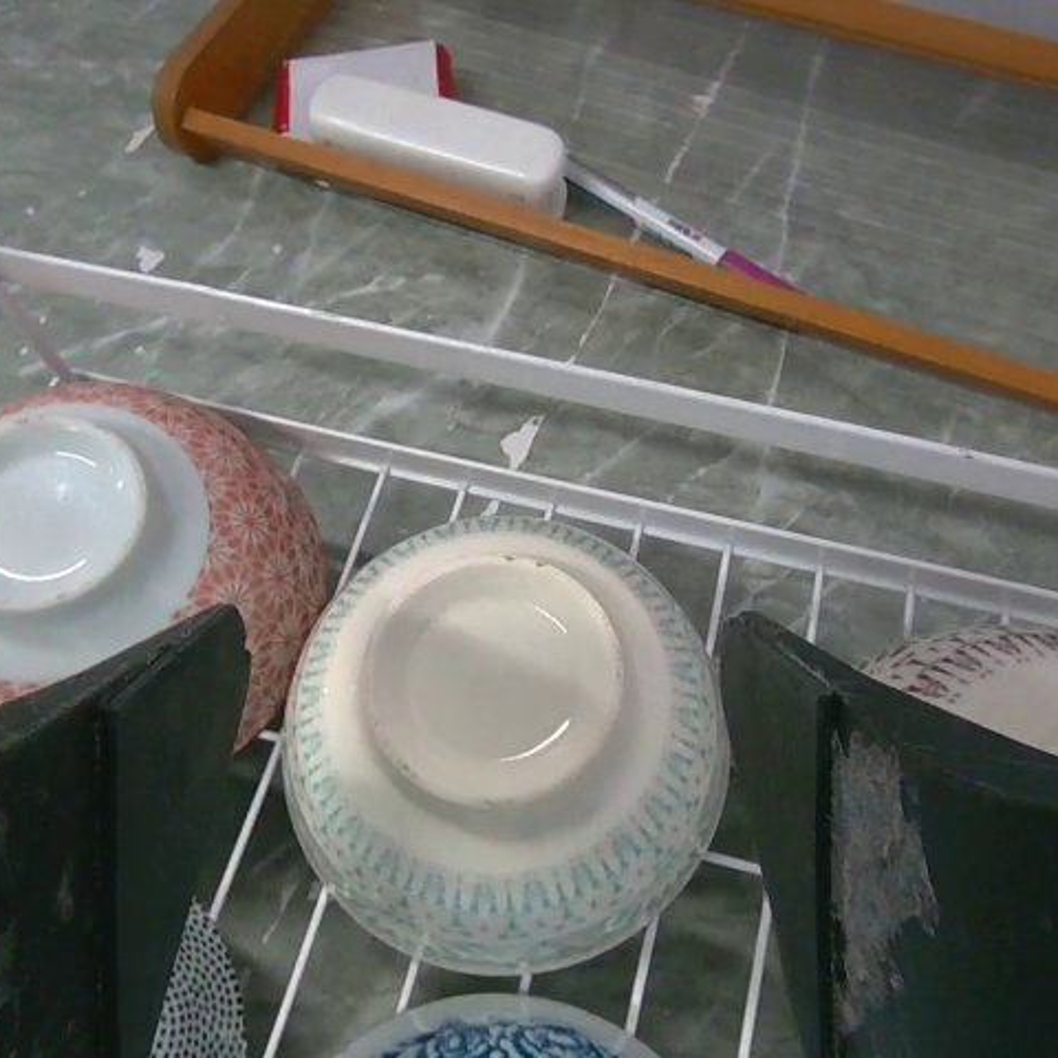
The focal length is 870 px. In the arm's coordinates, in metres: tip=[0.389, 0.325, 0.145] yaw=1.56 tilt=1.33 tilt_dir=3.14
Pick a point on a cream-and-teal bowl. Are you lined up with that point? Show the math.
Cream-and-teal bowl: pixel (501, 739)
Going straight down, the gripper lands at: (505, 670)
Offset right in the image: about -0.001 m
Offset up in the image: about -0.014 m
Image right, in the arm's axes = (cos(yaw), sin(yaw)) = (cos(1.56), sin(1.56)) = (0.011, 1.000)
Image up, in the arm's axes = (-sin(yaw), cos(yaw)) = (-1.000, 0.011)
Move = offset right * image right + offset up * image up = -0.001 * (0.011, 1.000) + (-0.014) * (-1.000, 0.011) = (0.014, -0.001) m
New position = tip + move = (0.389, 0.325) + (0.014, -0.001) = (0.403, 0.324) m
Distance to move = sqrt(0.014^2 + (-0.001)^2) = 0.014 m
Lined up (within 0.02 m)? 0.014 < 0.02, so yes
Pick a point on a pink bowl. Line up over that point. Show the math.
Pink bowl: pixel (91, 552)
Going straight down, the gripper lands at: (505, 670)
Offset right in the image: about -0.091 m
Offset up in the image: about 0.026 m
Image right, in the arm's axes = (cos(yaw), sin(yaw)) = (cos(1.56), sin(1.56)) = (0.011, 1.000)
Image up, in the arm's axes = (-sin(yaw), cos(yaw)) = (-1.000, 0.011)
Move = offset right * image right + offset up * image up = -0.091 * (0.011, 1.000) + 0.026 * (-1.000, 0.011) = (-0.027, -0.091) m
New position = tip + move = (0.389, 0.325) + (-0.027, -0.091) = (0.362, 0.234) m
Distance to move = sqrt((-0.027)^2 + (-0.091)^2) = 0.095 m
Lined up before moving (within 0.02 m)? 0.095 >= 0.02, so no
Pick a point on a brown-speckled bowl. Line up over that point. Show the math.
Brown-speckled bowl: pixel (1050, 708)
Going straight down, the gripper lands at: (505, 670)
Offset right in the image: about 0.117 m
Offset up in the image: about -0.006 m
Image right, in the arm's axes = (cos(yaw), sin(yaw)) = (cos(1.56), sin(1.56)) = (0.011, 1.000)
Image up, in the arm's axes = (-sin(yaw), cos(yaw)) = (-1.000, 0.011)
Move = offset right * image right + offset up * image up = 0.117 * (0.011, 1.000) + (-0.006) * (-1.000, 0.011) = (0.007, 0.117) m
New position = tip + move = (0.389, 0.325) + (0.007, 0.117) = (0.396, 0.442) m
Distance to move = sqrt(0.007^2 + 0.117^2) = 0.117 m
Lined up before moving (within 0.02 m)? 0.117 >= 0.02, so no
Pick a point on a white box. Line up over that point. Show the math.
White box: pixel (435, 133)
Going straight down, the gripper lands at: (505, 670)
Offset right in the image: about -0.031 m
Offset up in the image: about 0.227 m
Image right, in the arm's axes = (cos(yaw), sin(yaw)) = (cos(1.56), sin(1.56)) = (0.011, 1.000)
Image up, in the arm's axes = (-sin(yaw), cos(yaw)) = (-1.000, 0.011)
Move = offset right * image right + offset up * image up = -0.031 * (0.011, 1.000) + 0.227 * (-1.000, 0.011) = (-0.227, -0.029) m
New position = tip + move = (0.389, 0.325) + (-0.227, -0.029) = (0.162, 0.296) m
Distance to move = sqrt((-0.227)^2 + (-0.029)^2) = 0.229 m
Lined up before moving (within 0.02 m)? 0.229 >= 0.02, so no
